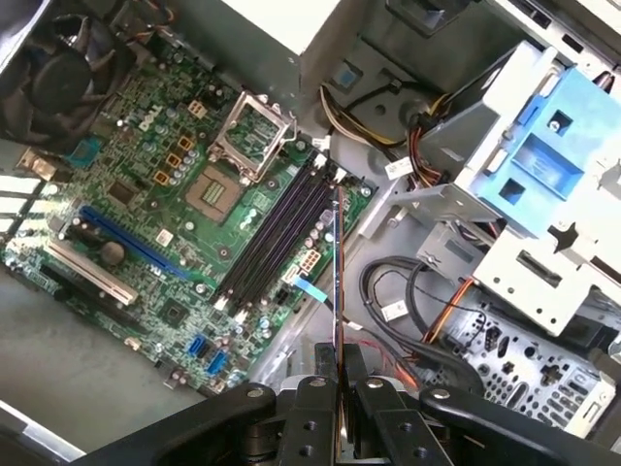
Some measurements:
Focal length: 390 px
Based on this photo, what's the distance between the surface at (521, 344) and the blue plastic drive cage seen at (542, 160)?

Roughly 159 millimetres in a straight line.

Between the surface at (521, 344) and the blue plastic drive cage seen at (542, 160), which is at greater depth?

the surface at (521, 344)

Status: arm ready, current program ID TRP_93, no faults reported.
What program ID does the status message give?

The program ID given is TRP_93.

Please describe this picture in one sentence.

A black gripper reaches into an open computer case with a green circuit board on the left, a black fan in the top left corner, and metal brackets, cables and a light blue plastic part on the right.

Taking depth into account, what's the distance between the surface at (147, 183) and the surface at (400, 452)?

About 322 millimetres.

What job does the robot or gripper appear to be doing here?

It seems to be working on the inside of an open desktop computer, near the memory slots.

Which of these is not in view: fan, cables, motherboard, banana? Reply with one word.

Banana

